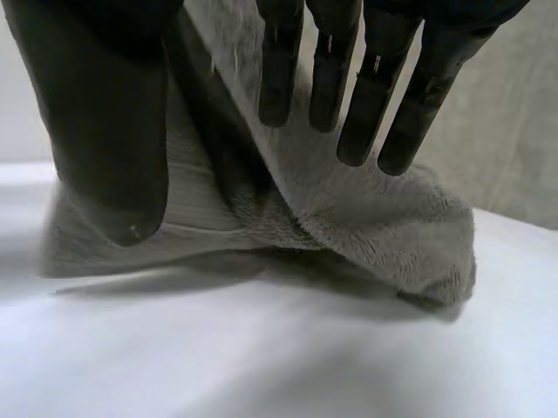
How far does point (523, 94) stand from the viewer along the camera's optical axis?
0.539m

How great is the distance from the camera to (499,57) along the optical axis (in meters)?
0.555

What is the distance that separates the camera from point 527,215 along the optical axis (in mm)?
558

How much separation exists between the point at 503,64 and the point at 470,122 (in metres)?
0.100

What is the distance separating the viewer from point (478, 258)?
0.373 m

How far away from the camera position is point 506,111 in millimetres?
558

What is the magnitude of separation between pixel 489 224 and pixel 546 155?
0.145 meters

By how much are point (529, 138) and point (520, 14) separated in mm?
191

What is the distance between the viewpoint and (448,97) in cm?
61.7

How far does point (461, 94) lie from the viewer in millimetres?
601

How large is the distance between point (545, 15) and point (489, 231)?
13.22 inches

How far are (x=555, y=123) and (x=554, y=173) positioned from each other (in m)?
0.077

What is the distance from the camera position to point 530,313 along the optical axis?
26.9cm

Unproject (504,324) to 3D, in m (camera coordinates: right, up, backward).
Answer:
(0.168, -0.087, -0.250)

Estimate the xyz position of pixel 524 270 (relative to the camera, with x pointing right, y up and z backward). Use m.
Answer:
(0.260, -0.067, -0.356)

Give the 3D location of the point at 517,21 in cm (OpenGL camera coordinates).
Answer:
(37.7, 28.9, -53.2)

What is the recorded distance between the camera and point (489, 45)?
0.561 meters

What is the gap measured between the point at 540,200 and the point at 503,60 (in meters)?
0.234
